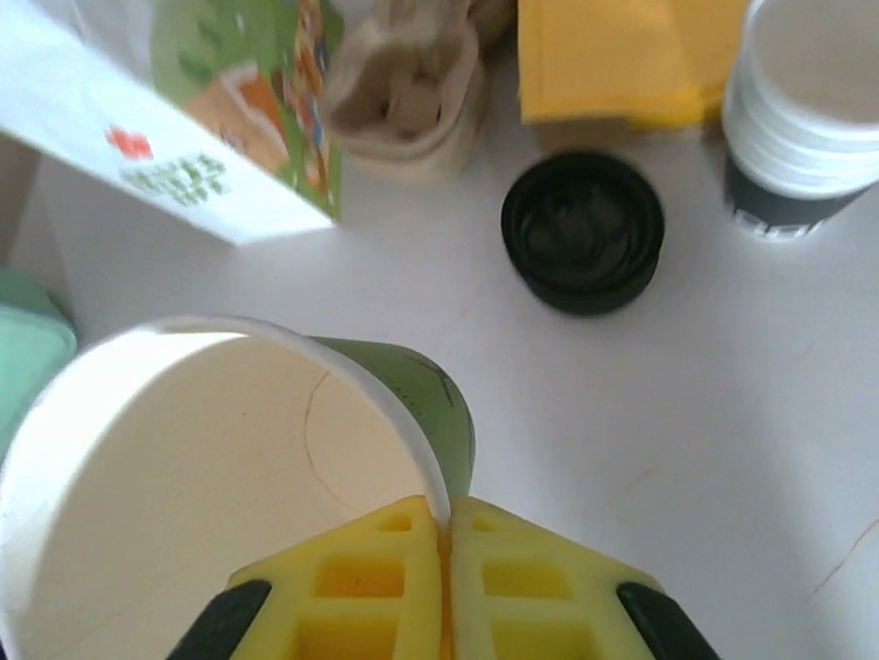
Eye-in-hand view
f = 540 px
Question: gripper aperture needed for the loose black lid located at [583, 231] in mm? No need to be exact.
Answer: Something like 88 millimetres.

